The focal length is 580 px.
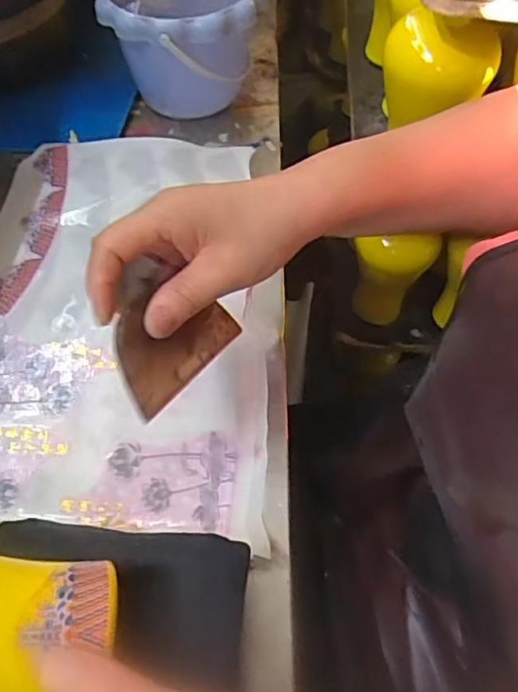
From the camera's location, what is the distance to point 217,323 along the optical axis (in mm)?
359

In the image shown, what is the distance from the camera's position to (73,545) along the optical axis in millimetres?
299

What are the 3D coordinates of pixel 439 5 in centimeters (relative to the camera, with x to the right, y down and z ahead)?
(13.8, -26.2, 44.3)

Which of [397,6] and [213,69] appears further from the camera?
[397,6]

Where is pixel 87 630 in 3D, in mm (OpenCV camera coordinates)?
(-67, 111, 228)

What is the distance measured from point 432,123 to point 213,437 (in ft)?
0.829

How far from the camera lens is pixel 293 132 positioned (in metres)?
1.231

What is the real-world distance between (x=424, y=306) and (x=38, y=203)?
56.6cm

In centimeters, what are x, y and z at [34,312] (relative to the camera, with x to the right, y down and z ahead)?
(-17.7, -2.6, 45.2)

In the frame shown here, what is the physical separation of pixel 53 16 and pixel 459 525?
636 millimetres

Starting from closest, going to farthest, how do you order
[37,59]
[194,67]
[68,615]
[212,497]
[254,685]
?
1. [68,615]
2. [254,685]
3. [212,497]
4. [194,67]
5. [37,59]

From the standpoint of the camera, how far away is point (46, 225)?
508 millimetres

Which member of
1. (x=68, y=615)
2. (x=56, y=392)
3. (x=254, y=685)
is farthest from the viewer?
(x=56, y=392)

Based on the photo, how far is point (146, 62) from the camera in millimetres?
543

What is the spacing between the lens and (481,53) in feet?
1.714

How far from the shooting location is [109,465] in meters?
0.383

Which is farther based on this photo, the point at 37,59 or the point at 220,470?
the point at 37,59

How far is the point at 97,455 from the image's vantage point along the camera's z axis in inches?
15.24

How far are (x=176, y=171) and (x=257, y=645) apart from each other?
402 mm

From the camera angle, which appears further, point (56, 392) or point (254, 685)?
point (56, 392)

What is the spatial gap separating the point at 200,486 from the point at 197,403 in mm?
60

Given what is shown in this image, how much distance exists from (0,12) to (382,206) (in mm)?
437

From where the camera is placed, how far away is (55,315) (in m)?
0.449
